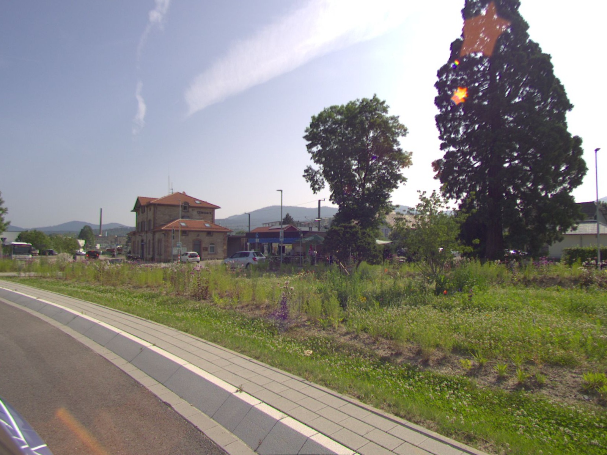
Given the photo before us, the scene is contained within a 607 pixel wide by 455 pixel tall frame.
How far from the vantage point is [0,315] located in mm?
7821

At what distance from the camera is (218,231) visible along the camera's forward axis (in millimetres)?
56654

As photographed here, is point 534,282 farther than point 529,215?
No

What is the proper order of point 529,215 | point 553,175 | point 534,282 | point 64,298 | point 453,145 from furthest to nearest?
1. point 453,145
2. point 529,215
3. point 553,175
4. point 534,282
5. point 64,298

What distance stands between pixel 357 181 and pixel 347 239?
23.4m

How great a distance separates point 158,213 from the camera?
58066mm

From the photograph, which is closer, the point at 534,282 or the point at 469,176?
the point at 534,282

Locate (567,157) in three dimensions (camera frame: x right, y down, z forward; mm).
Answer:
(22517, -5823, 31973)

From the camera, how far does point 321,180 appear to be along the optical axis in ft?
136

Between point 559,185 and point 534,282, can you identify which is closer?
point 534,282

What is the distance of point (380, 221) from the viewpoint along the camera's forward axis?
3556cm

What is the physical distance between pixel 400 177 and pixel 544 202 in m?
12.4

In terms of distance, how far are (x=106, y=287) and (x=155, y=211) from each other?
47.2 meters

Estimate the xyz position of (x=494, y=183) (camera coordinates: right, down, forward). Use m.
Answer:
(16.76, -3.78, 32.96)

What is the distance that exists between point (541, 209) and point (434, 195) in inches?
1178

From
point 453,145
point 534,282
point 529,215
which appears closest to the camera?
point 534,282

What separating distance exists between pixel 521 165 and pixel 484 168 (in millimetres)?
3757

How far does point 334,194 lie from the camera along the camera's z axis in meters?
36.5

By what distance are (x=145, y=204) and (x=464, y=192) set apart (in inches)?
1893

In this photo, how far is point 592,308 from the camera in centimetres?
819

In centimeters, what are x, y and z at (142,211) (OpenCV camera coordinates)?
(-2704, -267, 6398)

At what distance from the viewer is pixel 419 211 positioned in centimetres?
1070

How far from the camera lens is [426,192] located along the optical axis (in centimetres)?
1066
